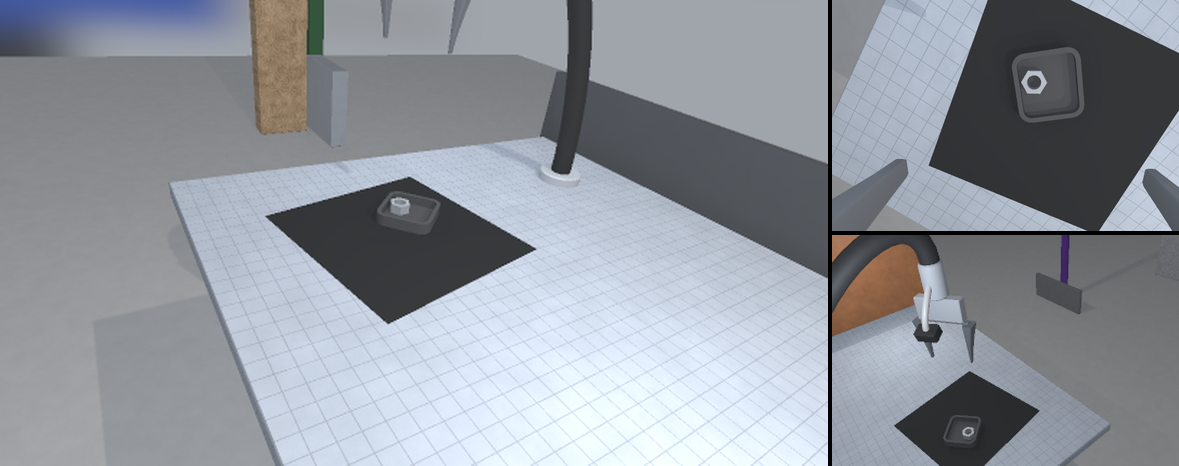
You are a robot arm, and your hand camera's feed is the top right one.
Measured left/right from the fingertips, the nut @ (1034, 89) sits 0.7 cm right.
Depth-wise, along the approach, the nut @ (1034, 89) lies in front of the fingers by 26.5 cm.
